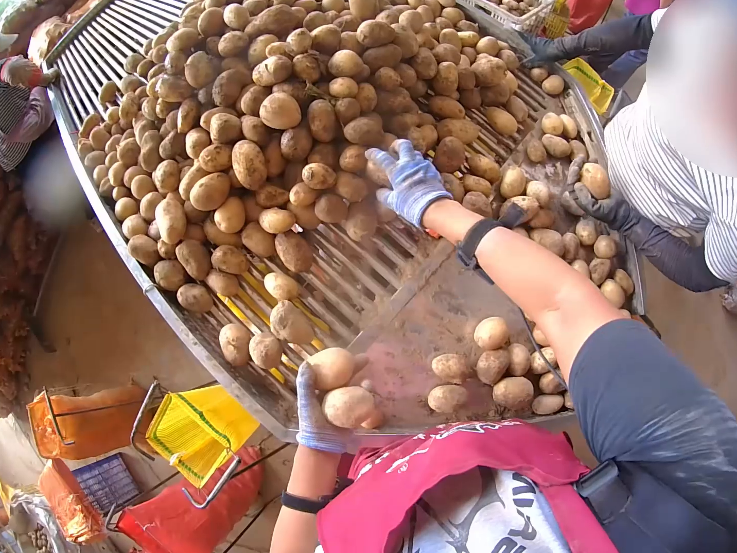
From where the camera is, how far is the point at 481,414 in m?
0.522

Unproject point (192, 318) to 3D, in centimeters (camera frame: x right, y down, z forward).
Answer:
(-34.1, 8.2, 54.2)

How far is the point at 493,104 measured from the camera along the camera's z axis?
0.568 metres

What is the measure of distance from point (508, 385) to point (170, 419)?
82.4cm

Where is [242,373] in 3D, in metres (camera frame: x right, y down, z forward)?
(-0.232, 0.179, 0.532)

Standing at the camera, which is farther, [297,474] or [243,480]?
[243,480]

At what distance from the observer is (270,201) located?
0.496 metres

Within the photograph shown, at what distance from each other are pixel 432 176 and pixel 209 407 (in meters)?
0.713

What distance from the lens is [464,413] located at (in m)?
0.522

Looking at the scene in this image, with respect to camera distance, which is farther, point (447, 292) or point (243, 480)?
point (243, 480)

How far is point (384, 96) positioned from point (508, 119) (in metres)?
0.266

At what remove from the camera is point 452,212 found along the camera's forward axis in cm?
39.1

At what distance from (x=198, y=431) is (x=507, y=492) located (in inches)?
33.32

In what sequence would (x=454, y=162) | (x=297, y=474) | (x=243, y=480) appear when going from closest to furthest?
(x=297, y=474)
(x=454, y=162)
(x=243, y=480)

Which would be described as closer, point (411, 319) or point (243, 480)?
point (411, 319)

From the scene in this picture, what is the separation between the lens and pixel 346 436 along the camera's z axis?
0.379 metres

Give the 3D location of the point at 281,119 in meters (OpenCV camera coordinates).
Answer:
(-0.129, -0.234, 0.419)

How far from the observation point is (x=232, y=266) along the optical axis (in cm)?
50.6

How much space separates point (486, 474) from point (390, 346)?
0.337 m

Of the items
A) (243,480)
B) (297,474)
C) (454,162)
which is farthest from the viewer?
(243,480)

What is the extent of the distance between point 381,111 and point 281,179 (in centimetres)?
21.3

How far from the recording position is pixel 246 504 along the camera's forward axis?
1.070 m

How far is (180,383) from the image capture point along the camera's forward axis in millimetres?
1328
